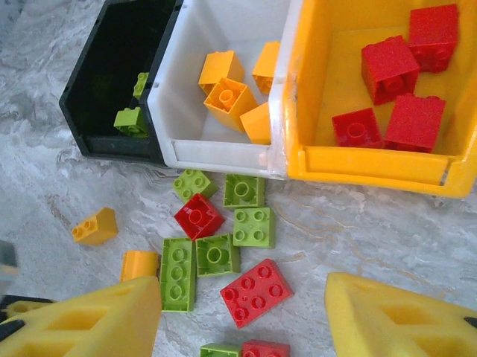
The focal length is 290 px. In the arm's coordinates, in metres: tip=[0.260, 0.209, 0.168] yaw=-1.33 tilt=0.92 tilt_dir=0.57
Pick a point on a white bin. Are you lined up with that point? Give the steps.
White bin: pixel (218, 29)
Going straight down, the gripper lands at: (319, 297)
Offset right in the picture ≈ -0.069 m
Offset up in the picture ≈ 0.273 m
Picture right, in the arm's axes = (cos(yaw), sin(yaw)) = (cos(-1.33), sin(-1.33)) = (0.238, -0.971)
Picture up, in the arm's axes = (-sin(yaw), cos(yaw)) = (0.971, 0.238)
Move = offset right × picture right + offset up × picture up = -0.069 × (0.238, -0.971) + 0.273 × (0.971, 0.238) = (0.249, 0.132) m
Target = tip + move = (0.260, 0.209) + (0.249, 0.132) = (0.509, 0.341) m
Distance to move = √(0.249² + 0.132²) = 0.282 m
Lined up (within 0.02 m)? 0.282 ≥ 0.02, so no
